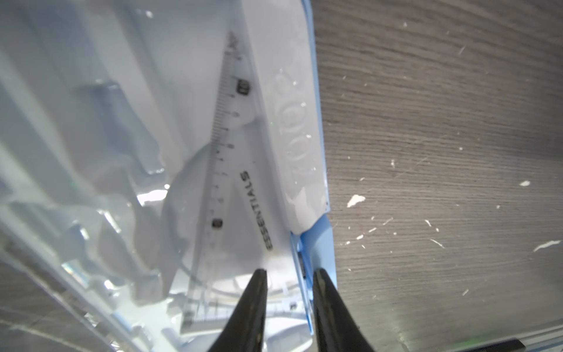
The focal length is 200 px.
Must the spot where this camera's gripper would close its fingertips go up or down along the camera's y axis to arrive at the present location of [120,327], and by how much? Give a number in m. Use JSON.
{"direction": "down", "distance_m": 0.030}

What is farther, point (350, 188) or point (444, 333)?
point (444, 333)

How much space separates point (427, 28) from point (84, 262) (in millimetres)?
177

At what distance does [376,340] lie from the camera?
0.630ft

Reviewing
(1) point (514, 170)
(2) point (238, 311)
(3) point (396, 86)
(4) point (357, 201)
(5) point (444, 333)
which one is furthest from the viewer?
(5) point (444, 333)

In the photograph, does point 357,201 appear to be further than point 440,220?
No

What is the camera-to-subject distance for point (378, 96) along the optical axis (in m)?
0.09

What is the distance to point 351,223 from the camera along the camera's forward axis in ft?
0.39

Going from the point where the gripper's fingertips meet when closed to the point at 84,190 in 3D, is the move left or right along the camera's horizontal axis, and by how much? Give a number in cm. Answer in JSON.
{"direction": "left", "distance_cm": 7.6}

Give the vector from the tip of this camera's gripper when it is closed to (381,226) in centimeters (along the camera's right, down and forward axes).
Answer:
(6.2, -1.7, 3.0)

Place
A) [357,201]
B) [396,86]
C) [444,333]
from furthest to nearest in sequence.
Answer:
[444,333]
[357,201]
[396,86]

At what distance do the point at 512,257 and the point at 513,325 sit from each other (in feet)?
0.59

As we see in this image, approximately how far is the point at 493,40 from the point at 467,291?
21.4cm

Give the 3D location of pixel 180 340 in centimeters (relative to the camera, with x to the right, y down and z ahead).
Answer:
(-6.0, 9.2, 11.4)

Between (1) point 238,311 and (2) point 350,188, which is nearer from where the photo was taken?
(1) point 238,311

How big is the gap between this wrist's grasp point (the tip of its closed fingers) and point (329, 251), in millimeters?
26

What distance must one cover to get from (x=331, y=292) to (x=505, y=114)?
134 mm

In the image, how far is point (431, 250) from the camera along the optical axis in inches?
5.88

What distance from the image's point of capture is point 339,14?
0.238ft

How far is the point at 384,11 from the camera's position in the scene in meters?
0.08

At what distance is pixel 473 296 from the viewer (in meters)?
0.20

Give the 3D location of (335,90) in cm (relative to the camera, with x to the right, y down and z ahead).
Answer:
(2.1, -3.2, 8.3)

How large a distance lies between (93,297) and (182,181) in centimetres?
7.4

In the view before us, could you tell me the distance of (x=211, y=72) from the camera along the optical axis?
7.0cm

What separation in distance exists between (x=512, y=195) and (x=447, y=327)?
16.7 cm

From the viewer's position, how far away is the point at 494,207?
14.5cm

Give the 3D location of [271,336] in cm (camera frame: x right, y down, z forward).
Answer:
(-0.8, 9.5, 12.1)
